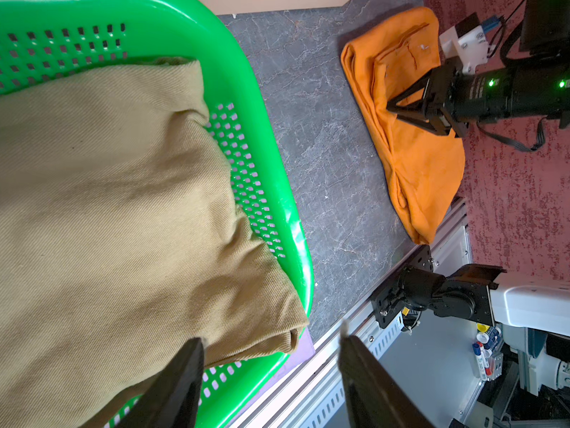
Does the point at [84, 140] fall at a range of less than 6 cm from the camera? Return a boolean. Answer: false
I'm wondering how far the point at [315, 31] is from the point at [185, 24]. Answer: 25.9 cm
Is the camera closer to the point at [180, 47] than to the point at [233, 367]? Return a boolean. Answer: true
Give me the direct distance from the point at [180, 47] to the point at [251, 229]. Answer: 14.0 cm
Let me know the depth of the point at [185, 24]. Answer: 14.5 cm
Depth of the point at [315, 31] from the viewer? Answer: 34.1 cm
